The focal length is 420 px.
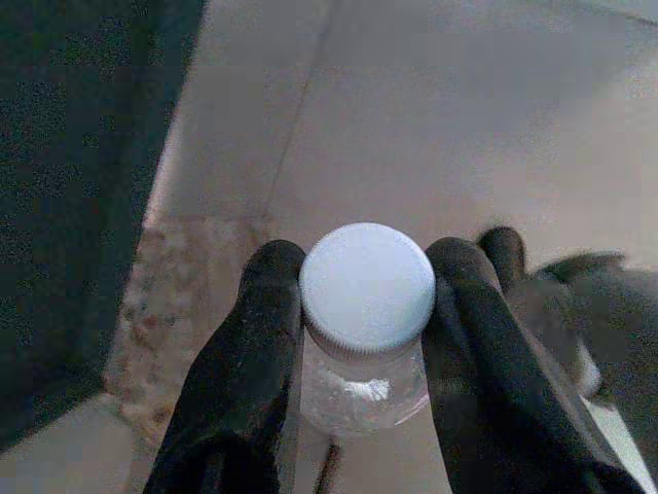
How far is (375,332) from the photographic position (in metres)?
0.080

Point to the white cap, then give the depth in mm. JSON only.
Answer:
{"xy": [366, 284], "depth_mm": 85}

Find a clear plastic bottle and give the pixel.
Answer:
(362, 381)

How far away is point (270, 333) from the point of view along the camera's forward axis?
0.220ft

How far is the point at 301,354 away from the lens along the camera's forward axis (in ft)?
0.258

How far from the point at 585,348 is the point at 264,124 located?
1.858ft

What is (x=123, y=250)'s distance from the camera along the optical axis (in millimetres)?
709

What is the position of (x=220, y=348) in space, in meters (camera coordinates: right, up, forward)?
(-0.018, -0.016, 0.065)

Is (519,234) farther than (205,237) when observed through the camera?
No

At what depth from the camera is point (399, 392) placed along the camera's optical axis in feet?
0.351

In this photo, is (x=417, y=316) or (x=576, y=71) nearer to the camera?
(x=417, y=316)

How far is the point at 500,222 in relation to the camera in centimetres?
60.7

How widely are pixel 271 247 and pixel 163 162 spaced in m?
0.691

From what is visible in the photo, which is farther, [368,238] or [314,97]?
[314,97]

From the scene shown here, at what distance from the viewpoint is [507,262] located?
1.948 ft

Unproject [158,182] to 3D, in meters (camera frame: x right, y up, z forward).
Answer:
(-0.305, 0.106, 0.721)

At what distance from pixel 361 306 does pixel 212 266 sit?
0.667 m

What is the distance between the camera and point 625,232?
0.574m

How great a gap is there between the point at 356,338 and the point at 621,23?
0.674m
